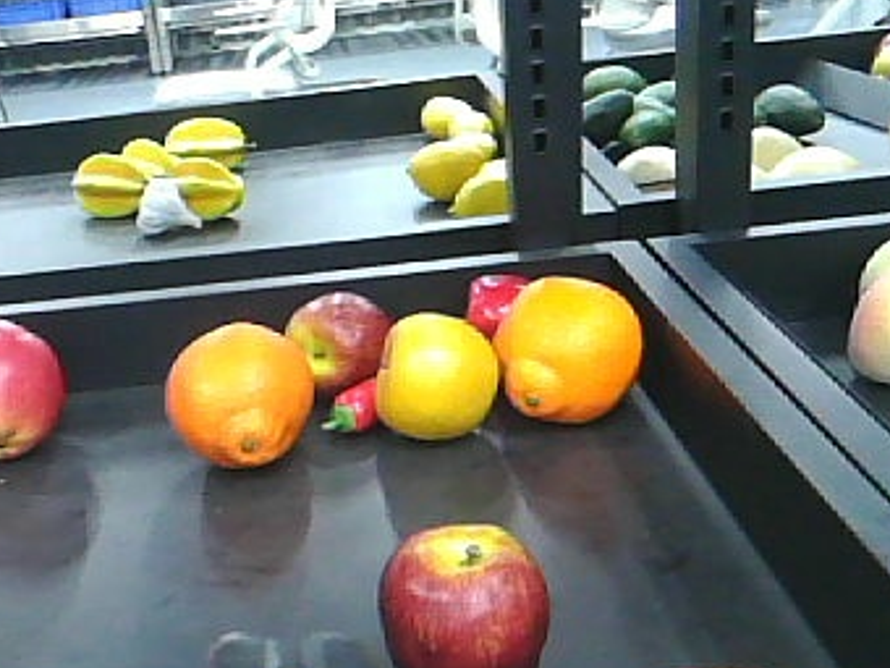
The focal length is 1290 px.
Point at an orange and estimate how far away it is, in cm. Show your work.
Pixel: (236, 386)
Endpoints: (166, 395), (312, 395)
Apparent size = 312 - 166 = 146 px
Real size ≈ 9.3 cm
Distance from the camera = focal length × real size / apparent size = 1290 × 9.3 / 146 = 82.2 cm
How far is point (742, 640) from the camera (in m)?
0.598
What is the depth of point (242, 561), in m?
0.723
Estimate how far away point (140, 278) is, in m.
1.074
